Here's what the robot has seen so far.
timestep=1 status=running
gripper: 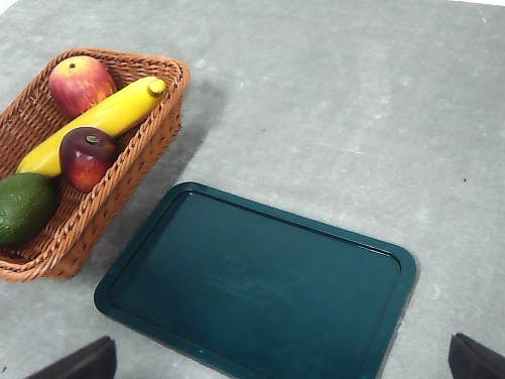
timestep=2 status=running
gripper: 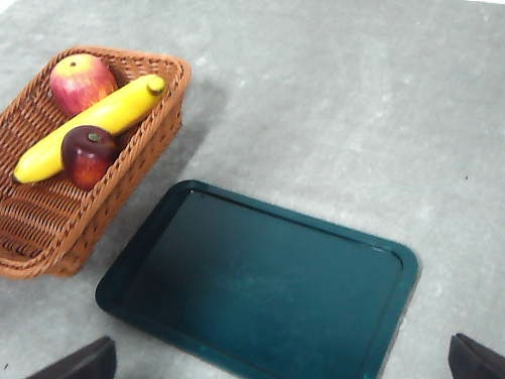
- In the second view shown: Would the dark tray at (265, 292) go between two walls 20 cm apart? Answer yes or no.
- yes
